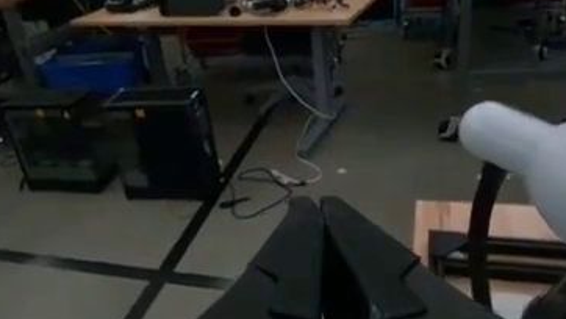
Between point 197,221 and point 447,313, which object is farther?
point 197,221

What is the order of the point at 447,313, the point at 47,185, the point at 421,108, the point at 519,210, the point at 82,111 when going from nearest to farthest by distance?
the point at 447,313 < the point at 519,210 < the point at 82,111 < the point at 47,185 < the point at 421,108

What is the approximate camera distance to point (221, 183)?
2.714 m

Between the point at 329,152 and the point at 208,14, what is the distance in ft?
3.325

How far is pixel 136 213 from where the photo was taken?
2.553 metres

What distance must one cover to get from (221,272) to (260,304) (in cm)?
210.4

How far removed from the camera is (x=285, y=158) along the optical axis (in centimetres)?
287.7

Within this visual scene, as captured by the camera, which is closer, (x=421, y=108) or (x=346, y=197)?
(x=346, y=197)

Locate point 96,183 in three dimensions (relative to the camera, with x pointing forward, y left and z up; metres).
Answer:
(2.768, 1.035, -0.134)

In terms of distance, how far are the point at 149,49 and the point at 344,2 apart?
1384 millimetres

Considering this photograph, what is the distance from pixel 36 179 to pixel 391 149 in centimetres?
201.5

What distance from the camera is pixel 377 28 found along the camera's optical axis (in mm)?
4849

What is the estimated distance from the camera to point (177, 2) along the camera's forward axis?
2.848 meters

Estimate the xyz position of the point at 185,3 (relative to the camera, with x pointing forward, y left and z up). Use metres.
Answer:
(2.810, 0.555, 0.881)

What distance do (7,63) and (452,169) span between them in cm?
293.7

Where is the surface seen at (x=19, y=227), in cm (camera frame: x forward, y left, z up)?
(255.5, 135.4, -35.0)

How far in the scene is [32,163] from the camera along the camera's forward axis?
9.300ft

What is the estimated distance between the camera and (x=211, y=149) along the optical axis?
8.386 feet

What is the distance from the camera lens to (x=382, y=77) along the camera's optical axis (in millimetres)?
3786

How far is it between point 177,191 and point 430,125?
1.524m

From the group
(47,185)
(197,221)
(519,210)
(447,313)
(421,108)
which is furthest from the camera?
(421,108)

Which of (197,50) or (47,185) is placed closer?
(47,185)

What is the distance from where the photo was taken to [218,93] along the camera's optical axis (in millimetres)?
3867
